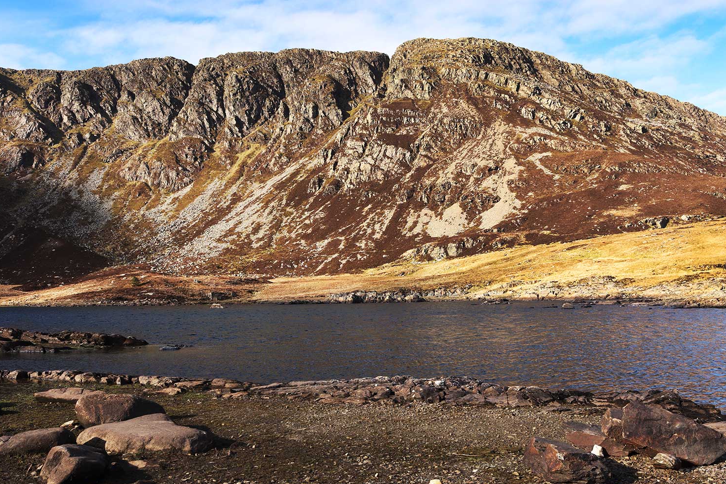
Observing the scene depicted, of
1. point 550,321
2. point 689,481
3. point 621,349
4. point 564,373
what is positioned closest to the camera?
point 689,481

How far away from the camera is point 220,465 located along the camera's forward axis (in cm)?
1932

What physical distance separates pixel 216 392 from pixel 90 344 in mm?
38414

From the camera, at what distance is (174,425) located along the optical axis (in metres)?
22.8

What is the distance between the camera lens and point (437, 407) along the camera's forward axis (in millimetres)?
28720

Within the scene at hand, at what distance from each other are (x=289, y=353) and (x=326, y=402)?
21124 mm

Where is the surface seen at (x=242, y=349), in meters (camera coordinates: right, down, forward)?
(-15.10, 13.65, 54.26)

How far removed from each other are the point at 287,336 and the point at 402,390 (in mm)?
34960

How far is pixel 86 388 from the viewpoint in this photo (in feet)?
120

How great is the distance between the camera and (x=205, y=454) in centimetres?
2055

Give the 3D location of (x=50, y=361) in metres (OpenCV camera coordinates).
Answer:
(-37.22, 14.32, 51.34)

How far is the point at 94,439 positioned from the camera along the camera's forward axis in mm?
21317

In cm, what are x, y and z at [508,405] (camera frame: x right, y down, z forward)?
(958, 1082, 2846)

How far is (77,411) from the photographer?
2499 cm

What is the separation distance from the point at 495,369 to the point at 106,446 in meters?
31.1

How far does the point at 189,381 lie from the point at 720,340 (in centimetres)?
5549

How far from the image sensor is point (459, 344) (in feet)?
173

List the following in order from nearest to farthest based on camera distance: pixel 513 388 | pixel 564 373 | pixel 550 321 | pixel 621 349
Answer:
pixel 513 388, pixel 564 373, pixel 621 349, pixel 550 321

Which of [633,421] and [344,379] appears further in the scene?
[344,379]

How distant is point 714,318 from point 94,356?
8599cm

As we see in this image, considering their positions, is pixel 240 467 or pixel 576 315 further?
pixel 576 315

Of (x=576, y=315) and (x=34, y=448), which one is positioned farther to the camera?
(x=576, y=315)

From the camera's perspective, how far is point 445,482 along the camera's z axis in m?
17.0
